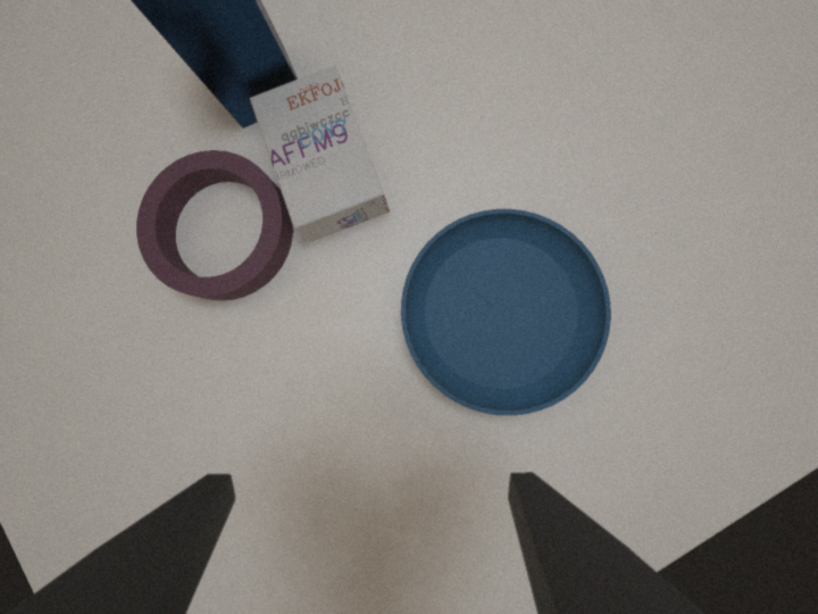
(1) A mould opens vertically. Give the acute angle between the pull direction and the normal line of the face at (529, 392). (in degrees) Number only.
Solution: 40
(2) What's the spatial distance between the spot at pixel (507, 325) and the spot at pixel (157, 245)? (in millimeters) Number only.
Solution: 245
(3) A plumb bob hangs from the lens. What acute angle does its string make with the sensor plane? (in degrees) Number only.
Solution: 83
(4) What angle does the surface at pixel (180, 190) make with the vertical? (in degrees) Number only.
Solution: 0
